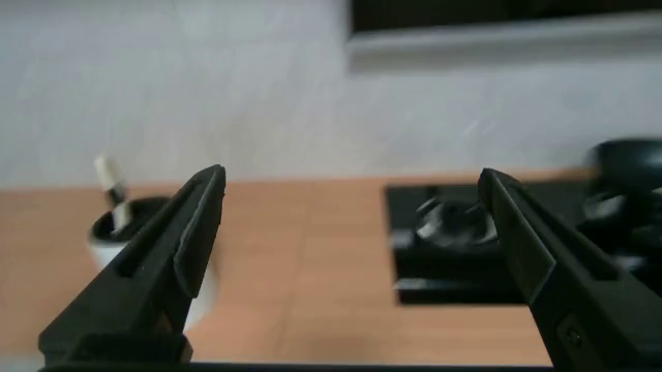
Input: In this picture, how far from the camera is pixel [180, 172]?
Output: 1082 millimeters
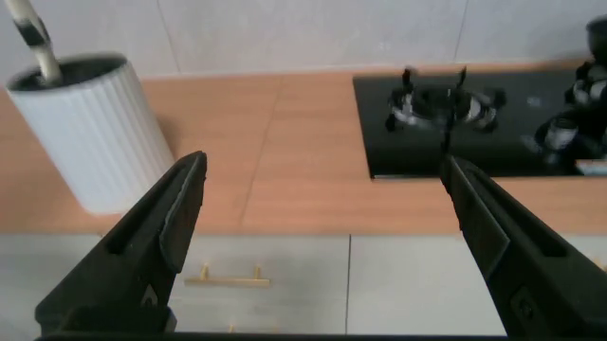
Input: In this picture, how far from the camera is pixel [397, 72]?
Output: 850 millimeters
